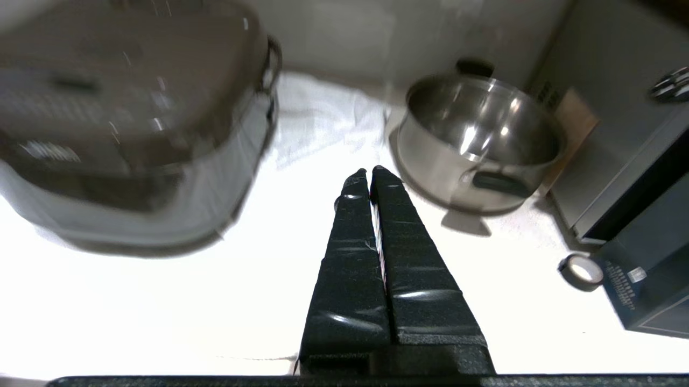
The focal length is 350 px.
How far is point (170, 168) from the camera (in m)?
0.306
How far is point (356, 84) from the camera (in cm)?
71.2
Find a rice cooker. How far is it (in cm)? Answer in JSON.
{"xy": [134, 134], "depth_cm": 28.0}
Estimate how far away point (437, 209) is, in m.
0.528
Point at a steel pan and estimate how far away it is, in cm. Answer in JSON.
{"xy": [479, 134], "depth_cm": 60.8}
